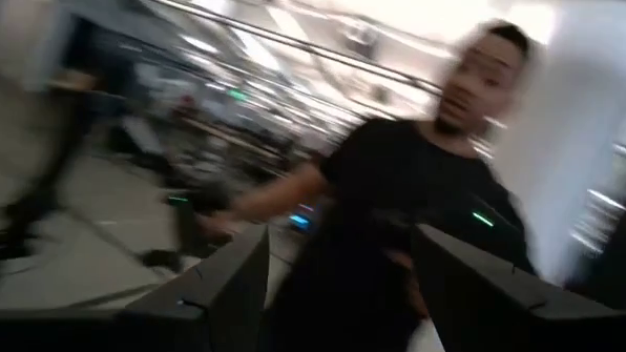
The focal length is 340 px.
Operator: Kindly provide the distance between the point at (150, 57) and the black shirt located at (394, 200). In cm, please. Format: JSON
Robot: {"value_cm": 423.0}
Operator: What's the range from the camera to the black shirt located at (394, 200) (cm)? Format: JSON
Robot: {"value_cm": 61.3}
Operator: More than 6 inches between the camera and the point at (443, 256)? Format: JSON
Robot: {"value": false}
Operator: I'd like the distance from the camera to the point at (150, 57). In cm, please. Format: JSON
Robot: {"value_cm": 401.2}
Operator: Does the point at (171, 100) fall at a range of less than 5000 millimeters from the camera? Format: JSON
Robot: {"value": true}
